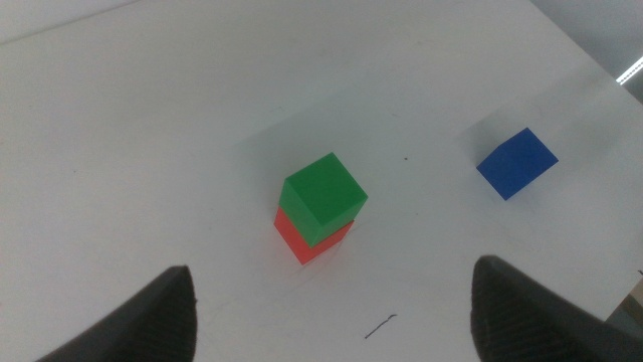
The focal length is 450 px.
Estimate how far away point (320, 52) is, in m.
0.606
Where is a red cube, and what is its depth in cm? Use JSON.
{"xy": [300, 238], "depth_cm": 40.6}
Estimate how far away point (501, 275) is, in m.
0.103
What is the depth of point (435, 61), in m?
0.628
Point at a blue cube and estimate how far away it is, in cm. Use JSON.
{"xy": [515, 164], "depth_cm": 48.8}
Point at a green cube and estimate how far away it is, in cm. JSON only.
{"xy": [324, 194], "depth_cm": 35.5}
